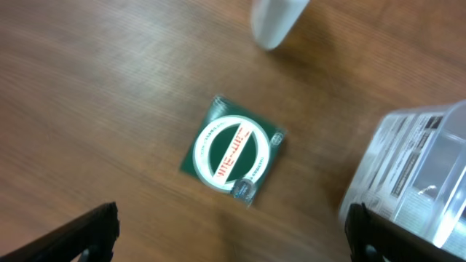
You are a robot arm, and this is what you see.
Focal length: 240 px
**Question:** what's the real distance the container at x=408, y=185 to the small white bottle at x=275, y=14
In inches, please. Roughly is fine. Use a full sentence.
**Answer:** The estimated distance from the small white bottle at x=275, y=14 to the container at x=408, y=185 is 5 inches.

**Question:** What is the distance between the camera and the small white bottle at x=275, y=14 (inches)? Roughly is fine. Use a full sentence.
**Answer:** From the viewpoint of this photo, the small white bottle at x=275, y=14 is 5 inches away.

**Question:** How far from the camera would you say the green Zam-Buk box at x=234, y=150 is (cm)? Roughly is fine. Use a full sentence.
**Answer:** The camera is separated from the green Zam-Buk box at x=234, y=150 by 18 centimeters.

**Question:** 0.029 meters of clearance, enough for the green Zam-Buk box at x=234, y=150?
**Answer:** No.

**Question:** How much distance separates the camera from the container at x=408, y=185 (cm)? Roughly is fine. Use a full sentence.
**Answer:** From where the picture was taken, the container at x=408, y=185 is about 14 centimeters away.

